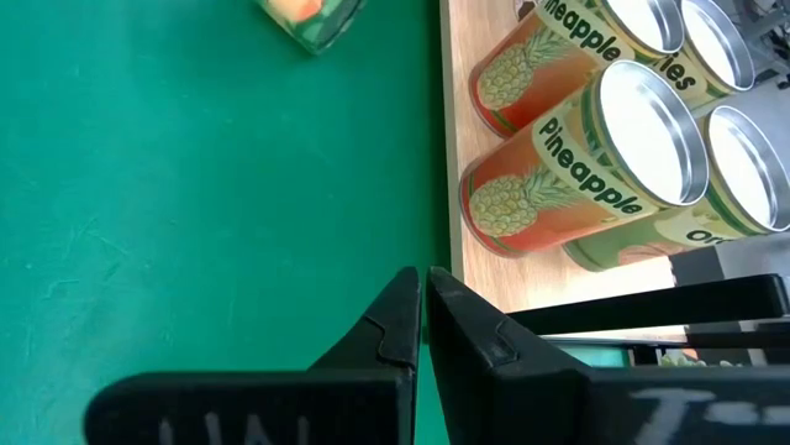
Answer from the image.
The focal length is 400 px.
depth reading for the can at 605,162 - 6.1 inches
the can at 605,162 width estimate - 2.3 inches
